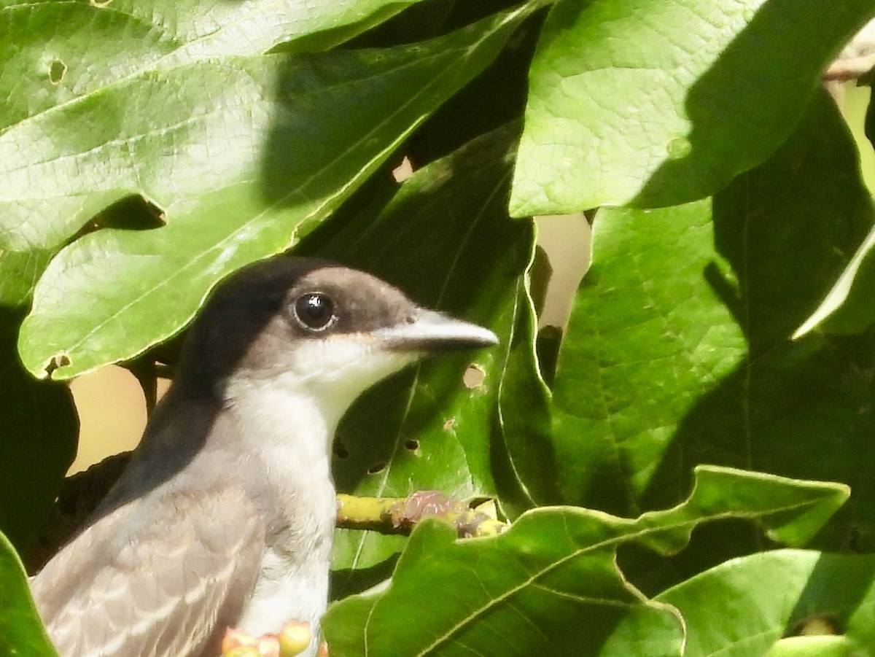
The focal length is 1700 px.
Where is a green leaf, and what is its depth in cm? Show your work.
Location: (219, 179)
Endpoints: (22, 332), (525, 8)
Span in pixels = √((525 − 22)² + (332 − 8)²) = 598 px
Physical span ≈ 8.8 cm
Depth = focal length × physical span ÷ span in pixels = 1700 × 8.8 ÷ 598 = 25.0 cm
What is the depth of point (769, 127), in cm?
22.9
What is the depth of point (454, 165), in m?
0.282
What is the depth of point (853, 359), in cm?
24.7
